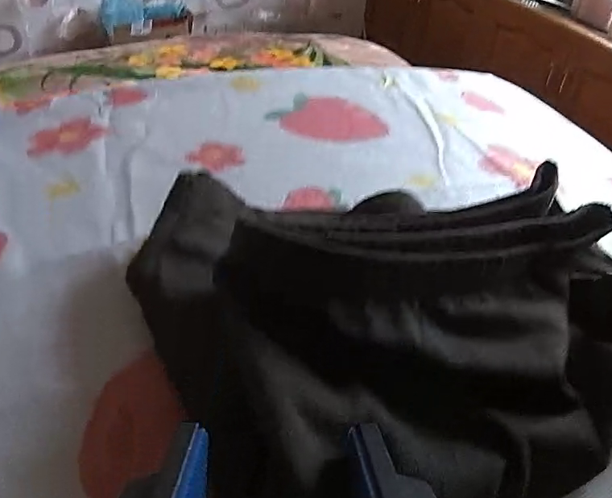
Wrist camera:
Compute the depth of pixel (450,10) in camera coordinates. 165.0 centimeters.
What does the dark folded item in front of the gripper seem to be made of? It seems to be made of soft fabric.
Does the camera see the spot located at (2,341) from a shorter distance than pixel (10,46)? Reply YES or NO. YES.
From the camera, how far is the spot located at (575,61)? 123.5 centimeters.
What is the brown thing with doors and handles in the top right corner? Wooden cabinets
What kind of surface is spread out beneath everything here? It is a pale covering printed with strawberries and flowers.
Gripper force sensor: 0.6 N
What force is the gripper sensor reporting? 0.6 N
